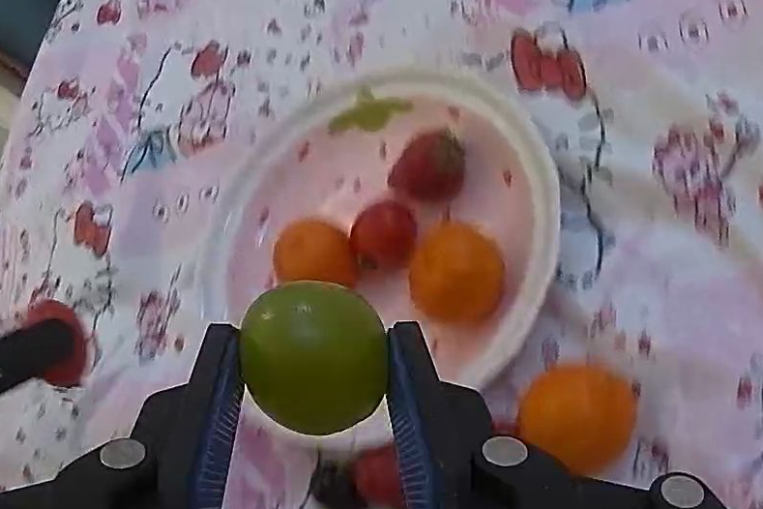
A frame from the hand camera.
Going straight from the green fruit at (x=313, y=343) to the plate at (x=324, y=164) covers 9 in.
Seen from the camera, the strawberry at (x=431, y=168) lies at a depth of 11 in.
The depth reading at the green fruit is 4 in.
